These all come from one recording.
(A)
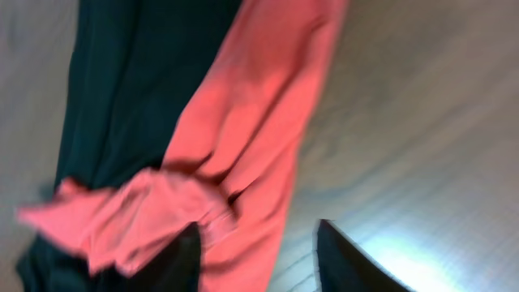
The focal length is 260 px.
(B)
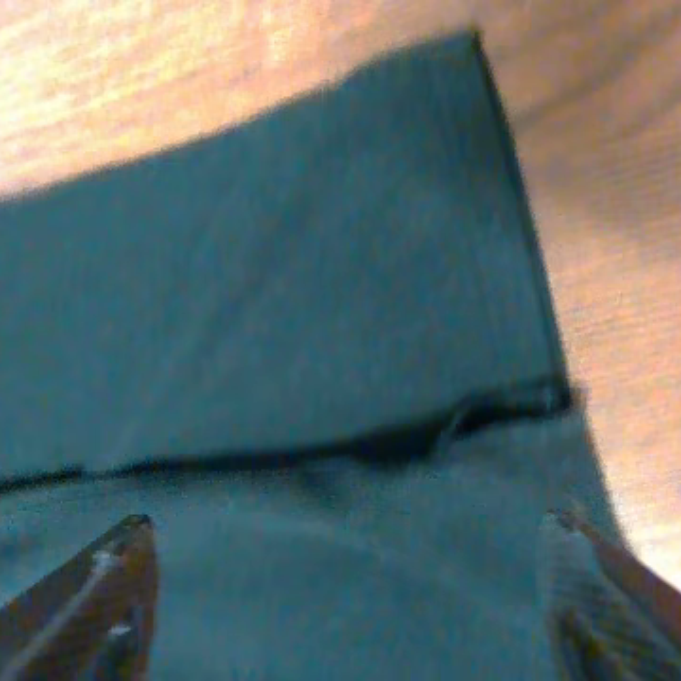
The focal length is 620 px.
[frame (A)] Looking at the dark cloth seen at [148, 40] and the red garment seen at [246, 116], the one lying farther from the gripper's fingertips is the dark cloth.
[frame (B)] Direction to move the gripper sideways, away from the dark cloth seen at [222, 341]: right.
